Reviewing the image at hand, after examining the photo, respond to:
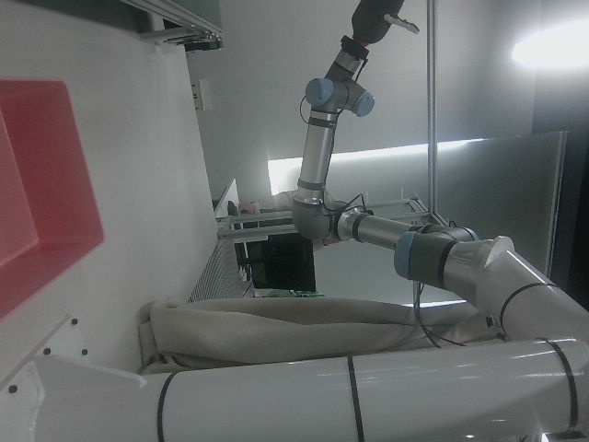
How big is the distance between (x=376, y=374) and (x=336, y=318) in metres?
0.470

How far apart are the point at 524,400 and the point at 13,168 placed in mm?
753

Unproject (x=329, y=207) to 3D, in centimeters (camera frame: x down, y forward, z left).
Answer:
(-3.5, 129.7, -10.2)

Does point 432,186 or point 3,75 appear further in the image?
point 432,186

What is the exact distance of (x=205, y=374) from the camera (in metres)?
0.617

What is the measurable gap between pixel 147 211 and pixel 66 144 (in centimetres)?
49.2

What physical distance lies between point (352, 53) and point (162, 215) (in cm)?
72.1

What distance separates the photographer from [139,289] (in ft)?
3.251

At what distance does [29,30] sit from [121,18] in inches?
16.03

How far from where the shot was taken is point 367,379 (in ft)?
1.857

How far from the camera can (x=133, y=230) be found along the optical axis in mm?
996

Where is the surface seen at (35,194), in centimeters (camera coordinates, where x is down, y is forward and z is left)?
(-3.6, 62.9, 38.7)

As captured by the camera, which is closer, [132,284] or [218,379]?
[218,379]

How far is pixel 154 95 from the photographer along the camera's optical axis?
1.214 metres

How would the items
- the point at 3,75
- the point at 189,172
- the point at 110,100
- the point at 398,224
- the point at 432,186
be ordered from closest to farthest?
the point at 3,75
the point at 110,100
the point at 398,224
the point at 189,172
the point at 432,186

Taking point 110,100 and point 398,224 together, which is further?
point 398,224

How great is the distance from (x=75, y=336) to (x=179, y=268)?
579mm

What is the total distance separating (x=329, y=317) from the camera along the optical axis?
1041 mm

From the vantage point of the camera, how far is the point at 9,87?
516 mm

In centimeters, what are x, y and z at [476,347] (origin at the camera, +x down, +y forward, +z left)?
(17.8, 58.7, -24.8)

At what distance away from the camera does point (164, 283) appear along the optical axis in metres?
1.154

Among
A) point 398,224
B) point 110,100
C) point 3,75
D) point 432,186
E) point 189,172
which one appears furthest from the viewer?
point 432,186

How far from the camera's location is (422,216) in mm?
1773
